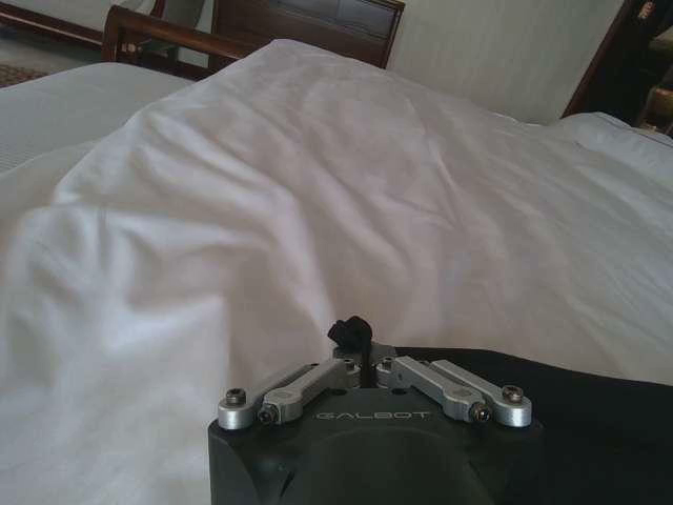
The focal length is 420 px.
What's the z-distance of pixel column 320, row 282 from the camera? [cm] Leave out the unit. 27.1
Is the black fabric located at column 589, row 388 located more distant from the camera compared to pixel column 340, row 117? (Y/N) N
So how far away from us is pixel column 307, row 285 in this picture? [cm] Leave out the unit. 26.6
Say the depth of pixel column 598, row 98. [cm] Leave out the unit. 312.0
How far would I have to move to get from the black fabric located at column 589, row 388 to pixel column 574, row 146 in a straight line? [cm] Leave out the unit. 102.9
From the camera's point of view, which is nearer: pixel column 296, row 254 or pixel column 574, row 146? pixel column 296, row 254
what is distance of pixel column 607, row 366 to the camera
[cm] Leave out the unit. 31.1
